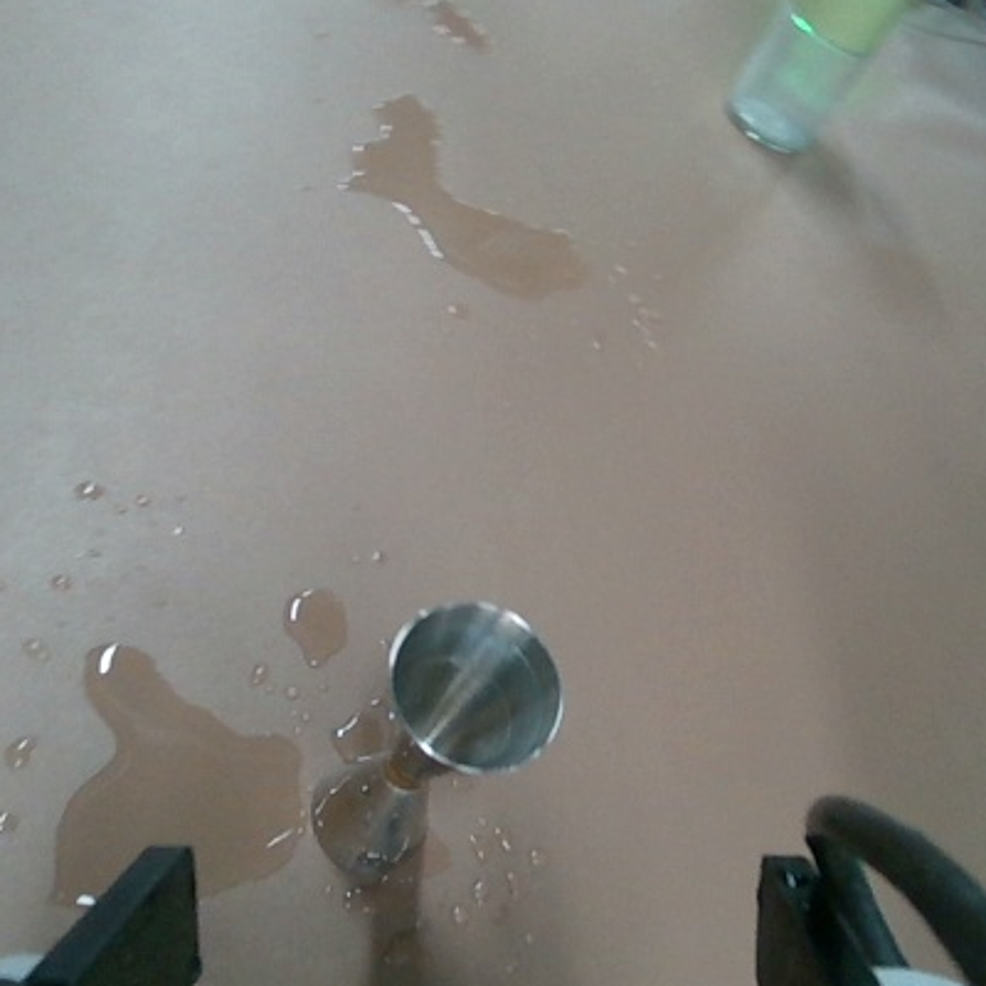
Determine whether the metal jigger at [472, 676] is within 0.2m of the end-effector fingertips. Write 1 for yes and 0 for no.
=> 1
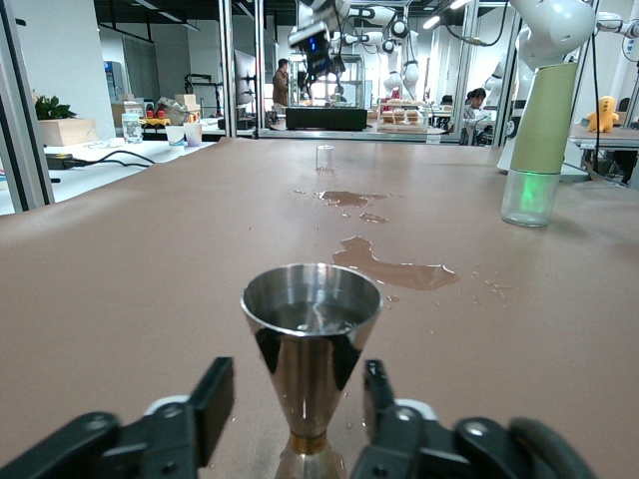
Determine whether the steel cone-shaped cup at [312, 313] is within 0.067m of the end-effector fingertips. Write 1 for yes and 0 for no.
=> 1
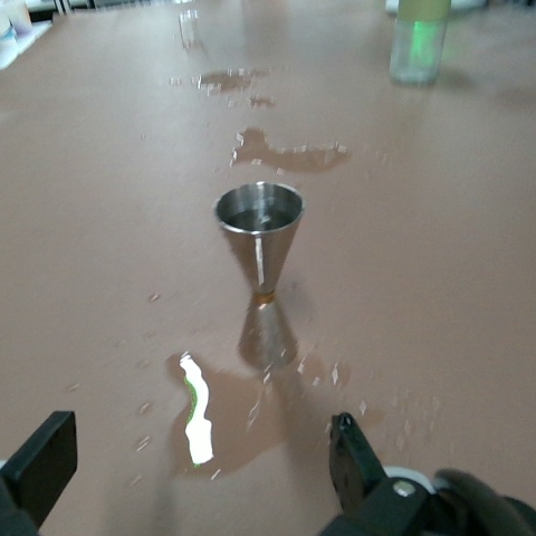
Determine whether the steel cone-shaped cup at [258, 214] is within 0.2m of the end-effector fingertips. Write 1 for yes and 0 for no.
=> 1
